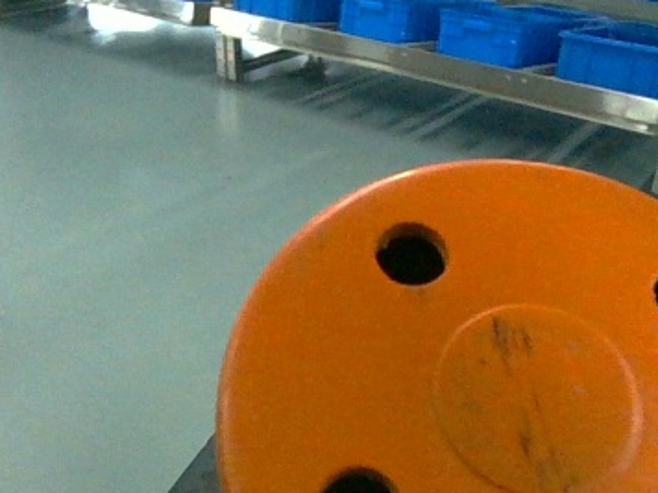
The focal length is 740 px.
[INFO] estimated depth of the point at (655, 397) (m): 0.079
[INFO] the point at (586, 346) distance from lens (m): 0.081
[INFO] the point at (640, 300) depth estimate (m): 0.083
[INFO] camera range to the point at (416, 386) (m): 0.080
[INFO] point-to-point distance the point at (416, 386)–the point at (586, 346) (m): 0.019
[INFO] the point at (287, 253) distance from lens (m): 0.084
